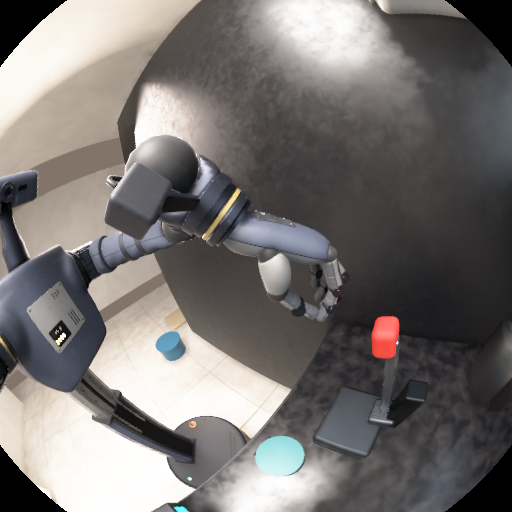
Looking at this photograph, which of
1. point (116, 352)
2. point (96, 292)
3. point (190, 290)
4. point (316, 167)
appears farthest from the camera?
point (96, 292)

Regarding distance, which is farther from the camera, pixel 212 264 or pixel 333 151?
pixel 212 264

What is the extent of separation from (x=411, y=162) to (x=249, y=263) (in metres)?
0.688

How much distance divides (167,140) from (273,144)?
1.502 feet

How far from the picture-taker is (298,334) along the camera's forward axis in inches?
32.61

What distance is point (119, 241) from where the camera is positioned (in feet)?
1.303

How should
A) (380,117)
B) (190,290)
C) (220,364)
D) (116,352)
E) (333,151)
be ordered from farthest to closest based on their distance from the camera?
(116,352) → (220,364) → (190,290) → (333,151) → (380,117)

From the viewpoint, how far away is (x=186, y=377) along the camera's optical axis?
4.814 ft

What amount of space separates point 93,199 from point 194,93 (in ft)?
12.136

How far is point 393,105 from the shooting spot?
0.835 feet

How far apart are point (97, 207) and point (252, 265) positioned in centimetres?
386.1

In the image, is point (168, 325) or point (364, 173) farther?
point (168, 325)

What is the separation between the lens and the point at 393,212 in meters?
0.380

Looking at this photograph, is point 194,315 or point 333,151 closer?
point 333,151

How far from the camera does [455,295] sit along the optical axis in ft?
1.049

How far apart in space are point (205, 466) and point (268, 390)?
0.783 metres

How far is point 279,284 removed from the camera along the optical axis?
171 mm

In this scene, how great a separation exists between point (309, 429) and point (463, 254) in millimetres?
586

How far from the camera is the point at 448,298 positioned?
33.8 centimetres

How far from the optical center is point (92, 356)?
0.287 m

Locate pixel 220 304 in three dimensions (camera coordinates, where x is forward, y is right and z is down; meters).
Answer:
(1.189, -0.228, 0.311)

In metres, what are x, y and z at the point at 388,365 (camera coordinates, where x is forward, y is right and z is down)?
(0.186, 0.179, 0.148)

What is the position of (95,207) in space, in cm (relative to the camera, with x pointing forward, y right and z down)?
(278.2, -318.5, -96.3)
